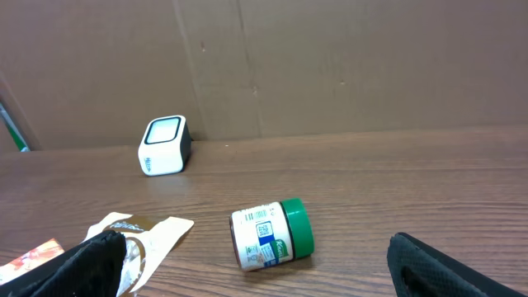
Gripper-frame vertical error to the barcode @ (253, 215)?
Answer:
11.8 centimeters down
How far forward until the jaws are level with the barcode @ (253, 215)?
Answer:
16.3 centimeters
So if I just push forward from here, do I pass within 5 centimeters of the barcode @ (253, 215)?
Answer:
no
